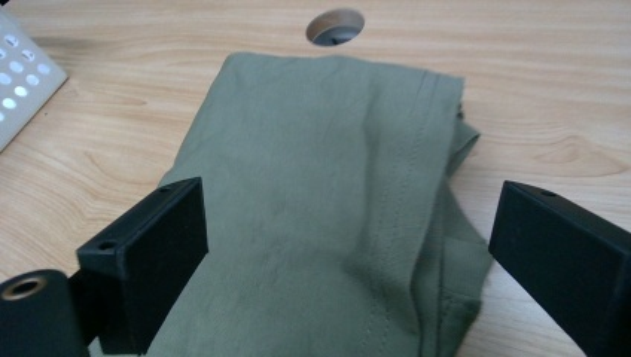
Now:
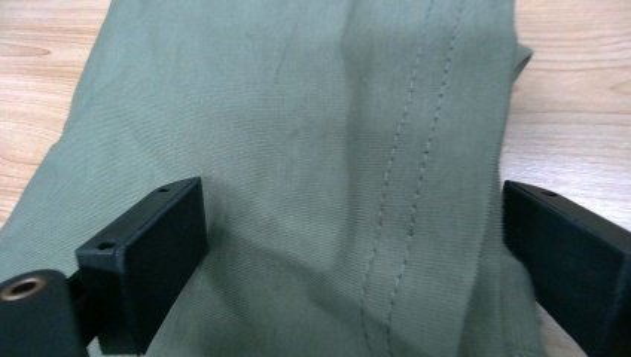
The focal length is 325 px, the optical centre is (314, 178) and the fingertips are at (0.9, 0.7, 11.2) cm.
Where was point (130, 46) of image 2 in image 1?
[227, 112]
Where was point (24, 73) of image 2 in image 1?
[126, 117]
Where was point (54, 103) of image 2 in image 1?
[150, 140]
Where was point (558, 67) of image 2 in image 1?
[503, 141]
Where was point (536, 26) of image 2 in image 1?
[492, 112]
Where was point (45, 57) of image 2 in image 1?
[142, 106]
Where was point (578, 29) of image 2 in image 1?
[518, 117]
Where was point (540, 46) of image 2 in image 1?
[493, 127]
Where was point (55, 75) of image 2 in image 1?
[151, 120]
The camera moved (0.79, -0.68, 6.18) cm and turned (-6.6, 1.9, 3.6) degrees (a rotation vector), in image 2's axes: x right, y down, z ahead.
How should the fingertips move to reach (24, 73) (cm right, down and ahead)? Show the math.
Match in image 1: (126, 117)
Lens distortion: small
Corrected for the turn = (126, 117) rotated by (6.6, -1.9, -3.6) degrees = (101, 89)
Parallax in x = 101 - 24 = 77 px
Pixels from centre = 101 - 314 = -213 px
Depth = (focal length × move right - pixels from centre × move ahead) / parallax = (325 × 0.79 - (-213) × 6.18) / 77 = (256.75 - (-1316.34)) / 77 = 1573.09 / 77 = 20.4 cm
Right of the camera ≈ -18.4 cm
Down from the camera ≈ -6.7 cm
Offset = (right, down, depth) - fingertips = (-18.4, -6.7, 20.4) - (0.9, 0.7, 11.2) = (-19.3, -7.4, 9.2) cm
Between the fingers? no
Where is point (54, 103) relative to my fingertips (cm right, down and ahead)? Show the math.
Match in image 1: (150, 140)
Lens distortion: small
Corrected for the turn = (150, 140) rotated by (6.6, -1.9, -3.6) degrees = (130, 112)
Parallax in x = 130 - 54 = 76 px
Pixels from centre = 130 - 314 = -184 px
Depth = (focal length × move right - pixels from centre × move ahead) / parallax = (325 × 0.79 - (-184) × 6.18) / 76 = (256.75 - (-1137.12)) / 76 = 1393.87 / 76 = 18.3 cm
Right of the camera ≈ -14.8 cm
Down from the camera ≈ -4.3 cm
Offset = (right, down, depth) - fingertips = (-14.8, -4.3, 18.3) - (0.9, 0.7, 11.2) = (-15.7, -5.0, 7.1) cm
Between the fingers? no
